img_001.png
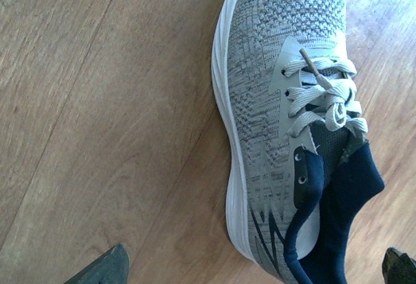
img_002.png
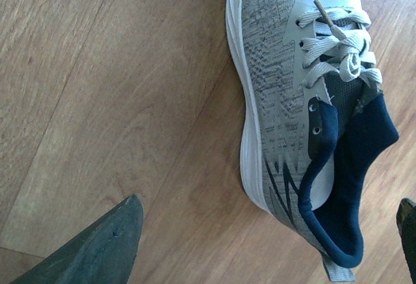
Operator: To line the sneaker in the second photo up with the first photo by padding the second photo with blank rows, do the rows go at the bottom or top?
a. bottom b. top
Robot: b
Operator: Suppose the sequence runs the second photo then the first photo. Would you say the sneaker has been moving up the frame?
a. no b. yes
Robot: a
